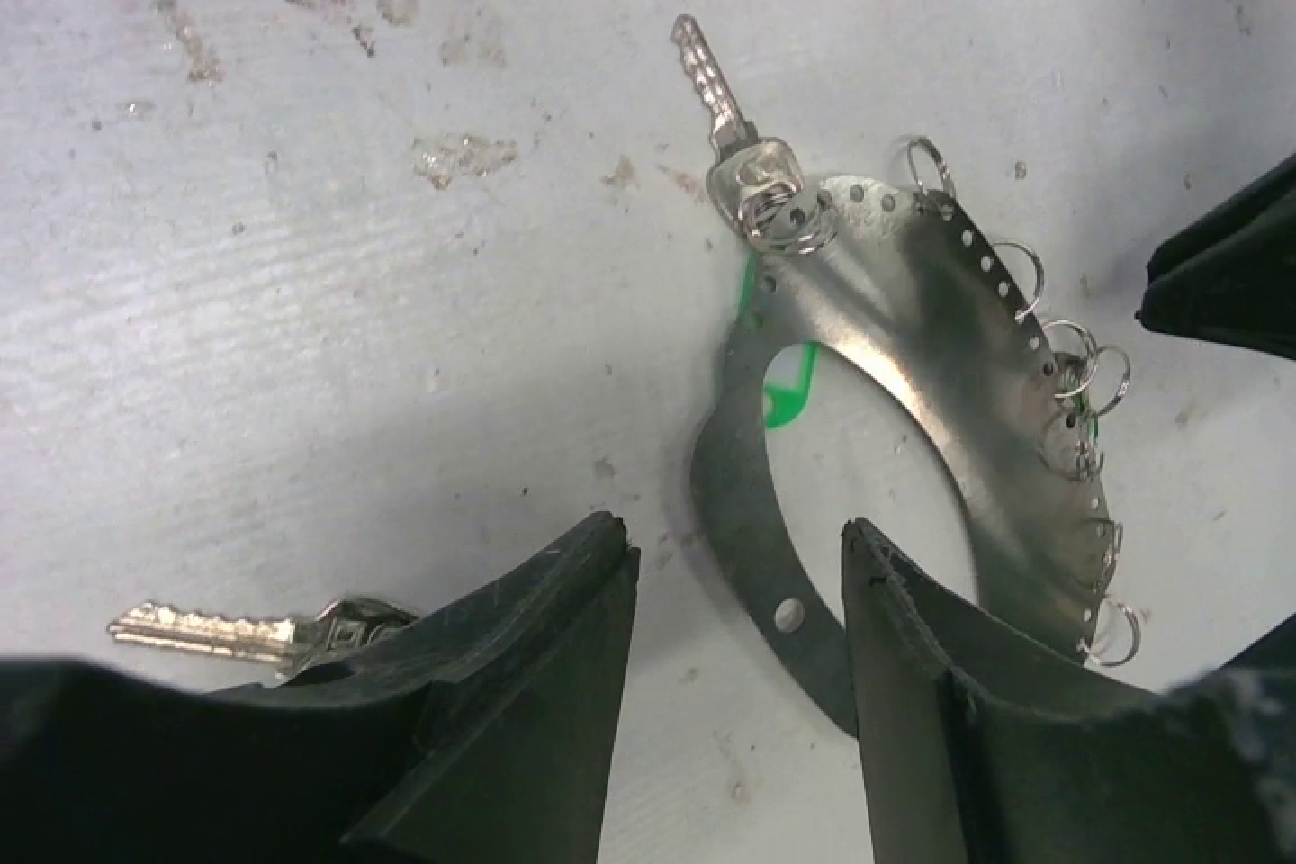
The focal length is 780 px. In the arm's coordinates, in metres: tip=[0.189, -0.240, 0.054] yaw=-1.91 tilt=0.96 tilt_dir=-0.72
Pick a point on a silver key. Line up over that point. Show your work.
Silver key: pixel (729, 108)
Going straight down, the gripper lands at: (655, 507)
Error right in the image ~ 0.018 m
Error up in the image ~ 0.099 m
Image right, in the arm's axes = (cos(yaw), sin(yaw)) = (cos(-1.91), sin(-1.91)) = (-0.333, -0.943)
Image up, in the arm's axes = (-sin(yaw), cos(yaw)) = (0.943, -0.333)
Move = error right * image right + error up * image up = 0.018 * (-0.333, -0.943) + 0.099 * (0.943, -0.333) = (0.087, -0.050) m
Goal = tip + move = (0.189, -0.240) + (0.087, -0.050) = (0.276, -0.290) m
Length of the move = sqrt(0.087**2 + (-0.050)**2) = 0.100 m
Lined up to begin with (within 0.02 m)? 0.100 >= 0.02, so no
